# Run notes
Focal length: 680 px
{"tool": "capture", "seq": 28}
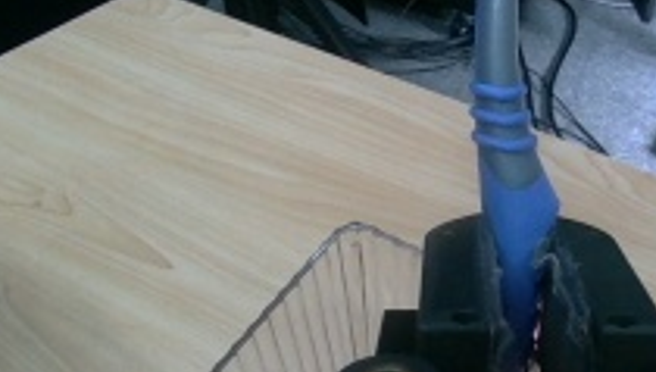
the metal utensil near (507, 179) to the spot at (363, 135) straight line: 12.7 inches
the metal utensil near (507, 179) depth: 3.6 inches
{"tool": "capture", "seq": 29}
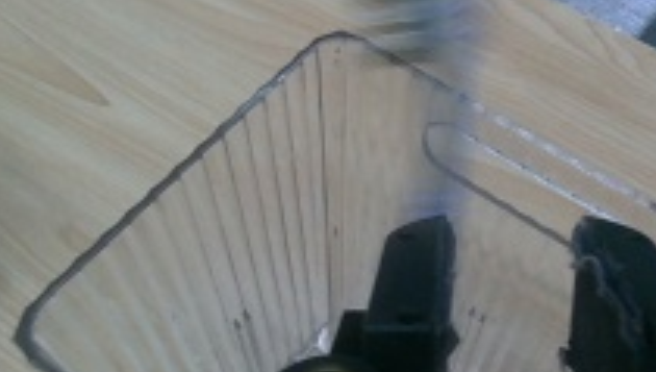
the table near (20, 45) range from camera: 12.9 inches
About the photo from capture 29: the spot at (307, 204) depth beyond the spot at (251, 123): 1.3 inches
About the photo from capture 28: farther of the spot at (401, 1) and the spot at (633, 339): the spot at (401, 1)
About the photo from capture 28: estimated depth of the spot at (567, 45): 63.9 inches
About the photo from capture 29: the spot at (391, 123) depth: 6.3 inches
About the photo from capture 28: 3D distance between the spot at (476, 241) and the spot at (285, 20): 60.0 inches
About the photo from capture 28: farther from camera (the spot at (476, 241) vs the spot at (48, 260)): the spot at (48, 260)
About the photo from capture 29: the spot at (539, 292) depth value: 6.3 inches
